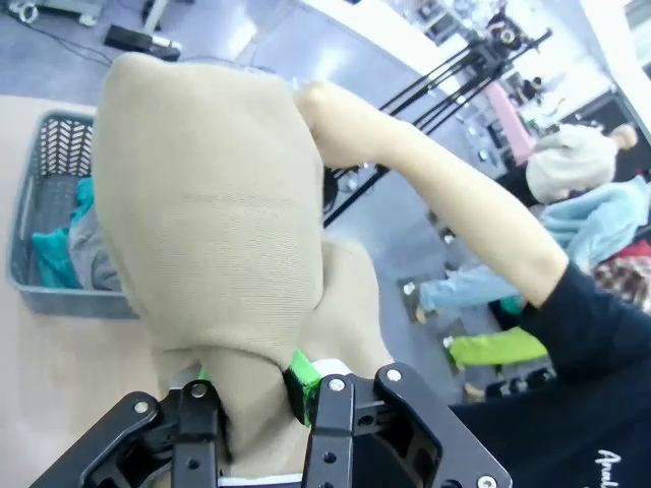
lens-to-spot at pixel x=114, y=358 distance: 0.39 m
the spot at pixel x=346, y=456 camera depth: 0.07 m
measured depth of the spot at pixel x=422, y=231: 2.50 m
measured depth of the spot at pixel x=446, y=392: 2.03 m
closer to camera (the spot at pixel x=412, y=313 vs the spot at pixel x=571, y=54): The spot at pixel x=412, y=313
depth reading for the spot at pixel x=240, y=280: 0.10 m
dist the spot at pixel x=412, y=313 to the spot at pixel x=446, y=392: 0.54 m
